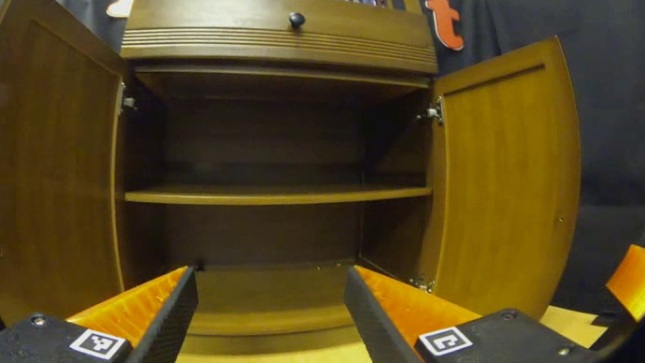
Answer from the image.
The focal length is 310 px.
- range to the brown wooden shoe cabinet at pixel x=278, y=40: 384 mm
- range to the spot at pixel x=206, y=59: 362 mm
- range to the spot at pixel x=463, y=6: 1012 mm
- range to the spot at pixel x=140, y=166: 456 mm
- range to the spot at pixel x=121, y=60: 313 mm
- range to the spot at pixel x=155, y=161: 566 mm
